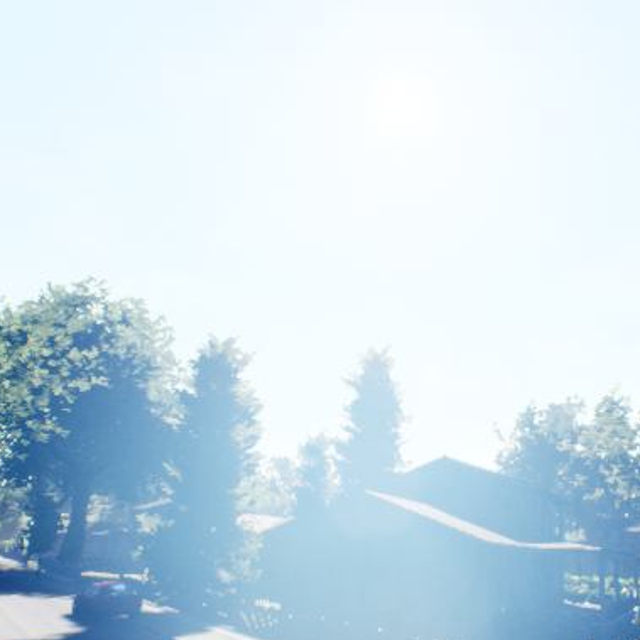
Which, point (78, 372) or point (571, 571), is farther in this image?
point (571, 571)

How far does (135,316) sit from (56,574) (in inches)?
1073

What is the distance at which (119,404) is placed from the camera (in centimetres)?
5447

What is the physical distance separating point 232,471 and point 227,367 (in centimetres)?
618

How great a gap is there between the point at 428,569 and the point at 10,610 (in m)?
21.1

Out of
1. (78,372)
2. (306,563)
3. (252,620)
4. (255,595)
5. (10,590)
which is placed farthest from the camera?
(78,372)

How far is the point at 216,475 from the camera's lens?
2995cm

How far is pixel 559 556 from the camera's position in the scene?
35.7 m

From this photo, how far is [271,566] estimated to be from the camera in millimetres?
44267

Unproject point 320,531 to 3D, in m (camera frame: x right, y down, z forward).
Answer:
(0.05, 11.16, 26.77)

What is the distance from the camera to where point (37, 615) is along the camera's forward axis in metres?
25.6

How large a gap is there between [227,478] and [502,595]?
1635 centimetres

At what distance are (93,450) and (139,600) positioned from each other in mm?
31337

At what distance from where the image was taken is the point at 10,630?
69.4ft

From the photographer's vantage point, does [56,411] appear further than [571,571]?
No

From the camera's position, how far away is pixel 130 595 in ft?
81.6

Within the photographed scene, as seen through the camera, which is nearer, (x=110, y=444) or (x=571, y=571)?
(x=110, y=444)

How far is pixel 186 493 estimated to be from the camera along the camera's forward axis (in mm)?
29877

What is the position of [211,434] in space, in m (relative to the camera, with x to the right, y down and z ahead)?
(-5.84, 6.69, 30.07)

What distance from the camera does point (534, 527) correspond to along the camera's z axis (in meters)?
31.4

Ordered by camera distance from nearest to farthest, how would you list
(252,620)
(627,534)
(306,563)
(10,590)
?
(252,620) → (306,563) → (10,590) → (627,534)

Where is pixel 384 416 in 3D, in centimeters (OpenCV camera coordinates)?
(706, 1082, 5653)

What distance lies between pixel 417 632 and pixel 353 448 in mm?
30276
